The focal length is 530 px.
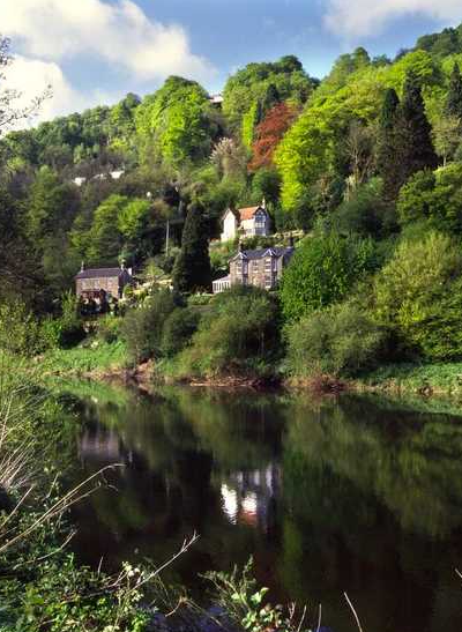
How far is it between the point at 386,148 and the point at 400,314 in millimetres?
19349

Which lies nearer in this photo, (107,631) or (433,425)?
(107,631)

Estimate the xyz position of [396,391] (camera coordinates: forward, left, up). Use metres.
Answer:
(31.80, -9.99, -4.54)

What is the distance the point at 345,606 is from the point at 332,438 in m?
12.2

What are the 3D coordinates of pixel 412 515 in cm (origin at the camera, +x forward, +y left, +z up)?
(1361, -471, -518)

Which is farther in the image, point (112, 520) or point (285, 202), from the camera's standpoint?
point (285, 202)

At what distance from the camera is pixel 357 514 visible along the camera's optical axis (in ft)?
45.1

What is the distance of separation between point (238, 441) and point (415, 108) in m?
37.3

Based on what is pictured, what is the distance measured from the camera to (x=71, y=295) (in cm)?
5447

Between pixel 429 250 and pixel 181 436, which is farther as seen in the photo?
pixel 429 250

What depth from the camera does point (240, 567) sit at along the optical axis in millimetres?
10798

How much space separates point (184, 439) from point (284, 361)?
15.7 meters

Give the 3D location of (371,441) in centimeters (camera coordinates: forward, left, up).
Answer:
(2101, -560, -503)

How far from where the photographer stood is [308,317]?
3555cm

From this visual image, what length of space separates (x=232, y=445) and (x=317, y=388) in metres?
13.5

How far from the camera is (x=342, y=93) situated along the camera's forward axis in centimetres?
6340

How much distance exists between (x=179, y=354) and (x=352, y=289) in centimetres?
1389

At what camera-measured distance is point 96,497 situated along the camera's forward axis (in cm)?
1522

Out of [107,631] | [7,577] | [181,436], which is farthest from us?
[181,436]

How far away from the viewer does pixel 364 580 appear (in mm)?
10317

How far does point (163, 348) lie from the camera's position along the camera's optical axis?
41.6m

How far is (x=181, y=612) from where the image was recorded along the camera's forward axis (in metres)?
7.50

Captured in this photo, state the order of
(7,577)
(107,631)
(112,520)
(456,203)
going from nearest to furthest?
(107,631) < (7,577) < (112,520) < (456,203)
